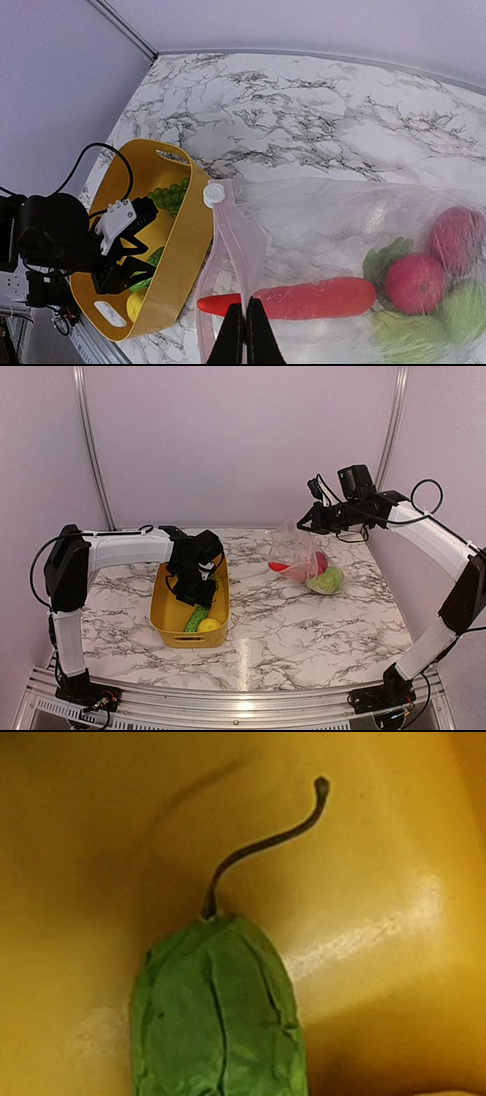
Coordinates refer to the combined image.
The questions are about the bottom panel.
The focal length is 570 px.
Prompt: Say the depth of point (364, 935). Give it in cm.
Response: 13.6

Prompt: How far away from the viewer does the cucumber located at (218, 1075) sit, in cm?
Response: 10.6

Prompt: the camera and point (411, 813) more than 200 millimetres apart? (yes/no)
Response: No

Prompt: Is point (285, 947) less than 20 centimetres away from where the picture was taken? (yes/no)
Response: Yes

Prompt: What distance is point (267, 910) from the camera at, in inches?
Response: 5.2

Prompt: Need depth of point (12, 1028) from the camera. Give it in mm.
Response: 139

